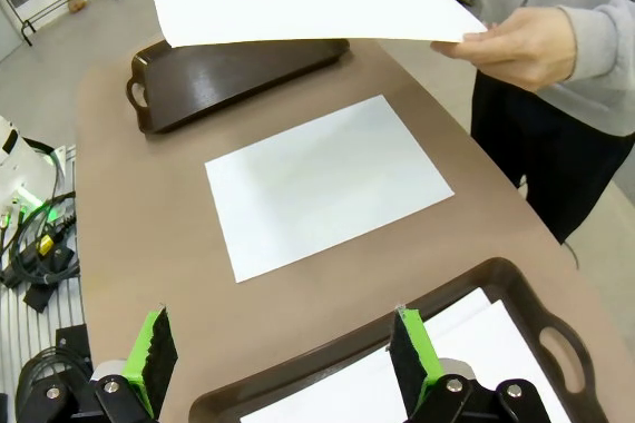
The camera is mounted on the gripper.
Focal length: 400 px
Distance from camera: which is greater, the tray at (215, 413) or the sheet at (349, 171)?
the sheet
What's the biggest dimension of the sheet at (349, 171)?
roughly 29 cm
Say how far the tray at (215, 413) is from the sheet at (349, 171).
roughly 35 cm
